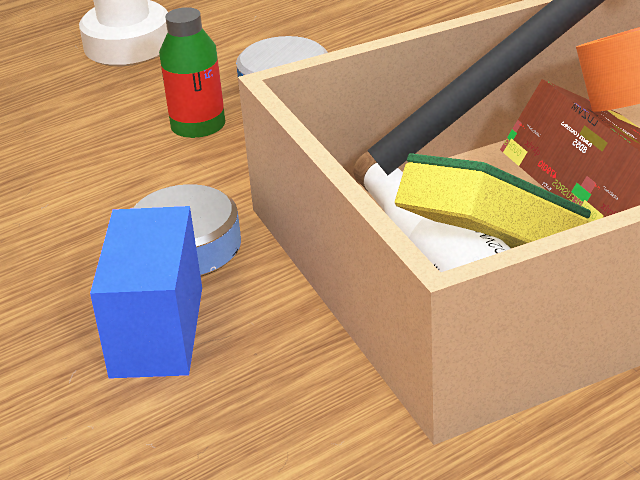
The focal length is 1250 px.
Q: Is the camera closer to the sponge at <484, 200> than to the bottle at <191, 76>?
A: Yes.
Q: Give me the range from the camera to the block at <148, 292>. (in cm)
A: 80.6 centimeters.
Q: Let me know the depth of the spot at <254, 49>. (in cm)
A: 115.9 centimeters.
Q: Identify whichever of the spot at <518, 158> and the spot at <489, 273> lies farther from the camera.
A: The spot at <518, 158>.
